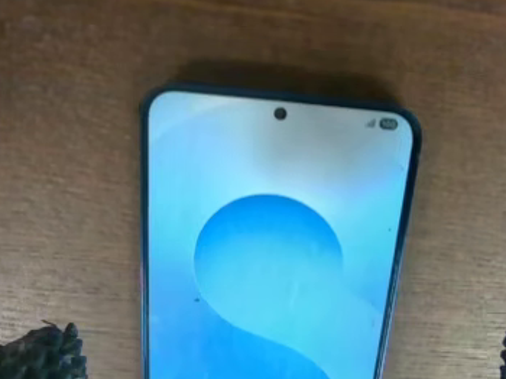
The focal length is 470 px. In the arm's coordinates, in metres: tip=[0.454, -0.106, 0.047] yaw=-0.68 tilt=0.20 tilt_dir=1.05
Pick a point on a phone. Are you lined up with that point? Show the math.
Phone: pixel (278, 172)
Going straight down, the gripper lands at: (304, 266)
Offset right in the image ≈ -0.008 m
Offset up in the image ≈ 0.027 m
Image right, in the arm's axes = (cos(yaw), sin(yaw)) = (cos(-0.68), sin(-0.68)) = (0.778, -0.629)
Image up, in the arm's axes = (-sin(yaw), cos(yaw)) = (0.629, 0.778)
Move = offset right × image right + offset up × image up = -0.008 × (0.778, -0.629) + 0.027 × (0.629, 0.778) = (0.011, 0.026) m
Goal = tip + move = (0.454, -0.106) + (0.011, 0.026) = (0.465, -0.080) m
Distance to move = √(0.011² + 0.026²) = 0.028 m
Lined up (within 0.02 m)? 0.028 ≥ 0.02, so no
